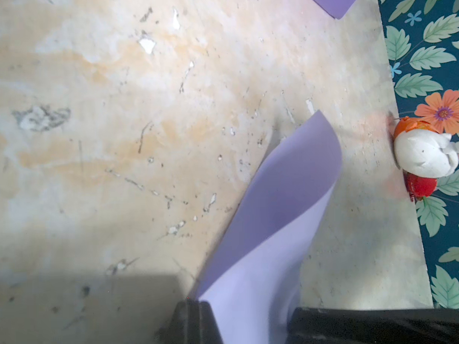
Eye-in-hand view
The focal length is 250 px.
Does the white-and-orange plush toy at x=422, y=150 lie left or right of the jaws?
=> Right.
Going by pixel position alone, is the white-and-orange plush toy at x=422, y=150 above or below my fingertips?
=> Above.
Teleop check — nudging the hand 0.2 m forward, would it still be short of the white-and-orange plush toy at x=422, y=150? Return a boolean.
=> True
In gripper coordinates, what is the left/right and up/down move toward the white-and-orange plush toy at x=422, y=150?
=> 0.324 m to the right and 0.049 m down.
